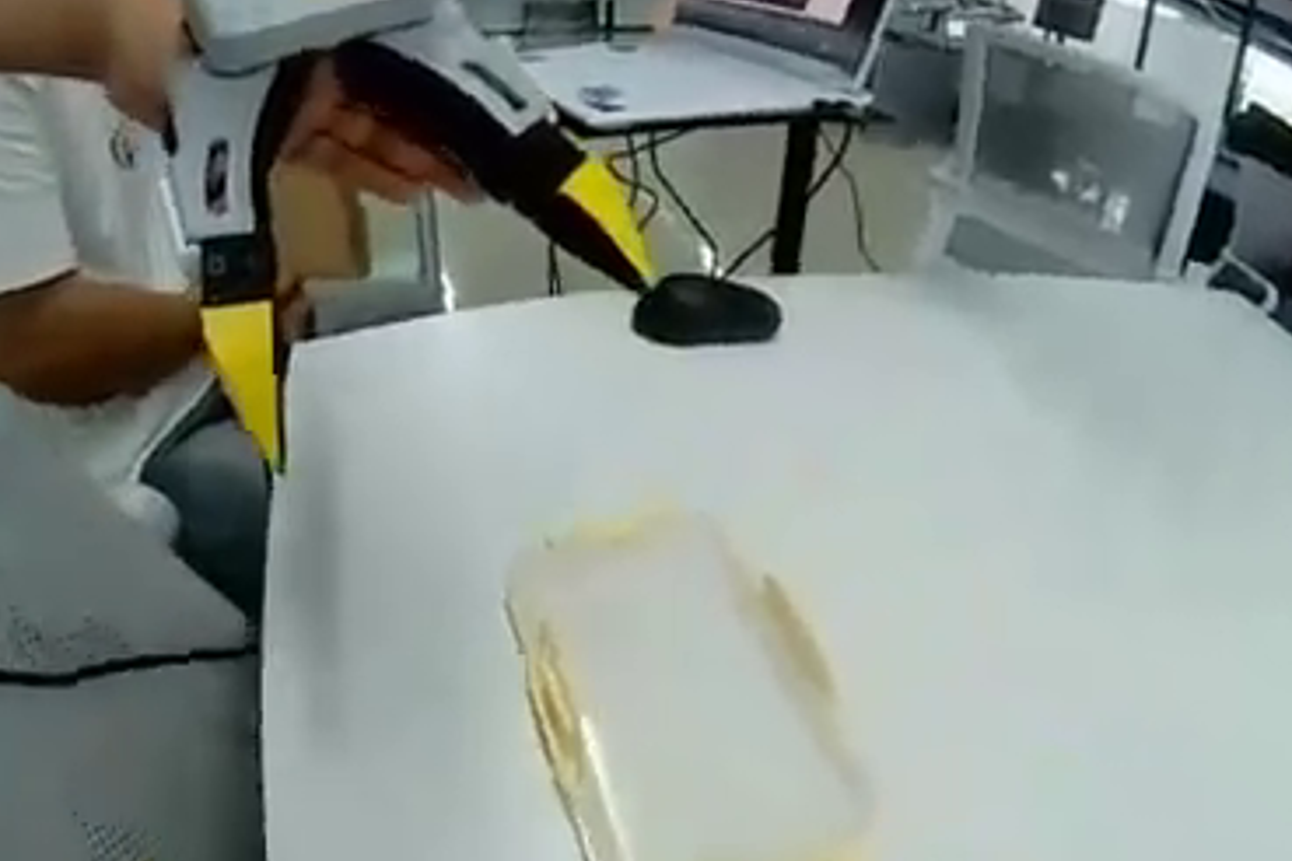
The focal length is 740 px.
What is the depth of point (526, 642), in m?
0.304
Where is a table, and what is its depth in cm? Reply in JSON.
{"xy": [1199, 558], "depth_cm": 35.7}
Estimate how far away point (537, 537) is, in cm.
34.9
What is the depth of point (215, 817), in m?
0.247
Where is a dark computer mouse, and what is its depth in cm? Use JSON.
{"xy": [709, 309], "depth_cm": 47.6}
